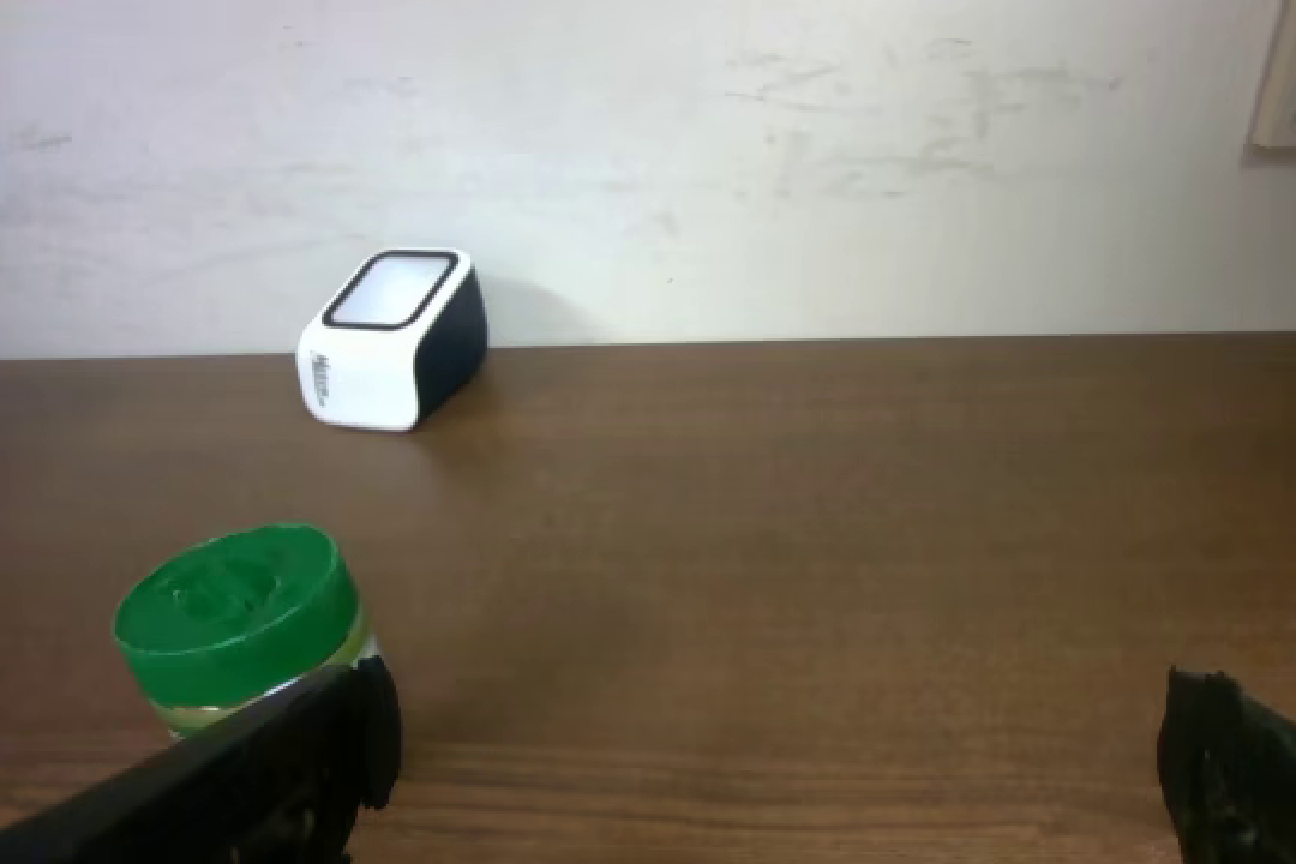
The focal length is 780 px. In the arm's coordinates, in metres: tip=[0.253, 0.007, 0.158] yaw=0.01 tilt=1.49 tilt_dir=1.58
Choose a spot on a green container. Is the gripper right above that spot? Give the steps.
Green container: pixel (243, 615)
Going straight down, the gripper lands: below the image
Error right in the image ~ -0.167 m
Error up in the image ~ 0.118 m
Image right, in the arm's axes = (cos(yaw), sin(yaw)) = (cos(0.01), sin(0.01)) = (1.000, 0.010)
Image up, in the arm's axes = (-sin(yaw), cos(yaw)) = (-0.010, 1.000)
Move = error right * image right + error up * image up = -0.167 * (1.000, 0.010) + 0.118 * (-0.010, 1.000) = (-0.168, 0.116) m
New position = tip + move = (0.253, 0.007) + (-0.168, 0.116) = (0.085, 0.123) m
Distance to move = sqrt((-0.168)**2 + 0.116**2) = 0.204 m
Lined up (within 0.02 m)? 0.204 >= 0.02, so no
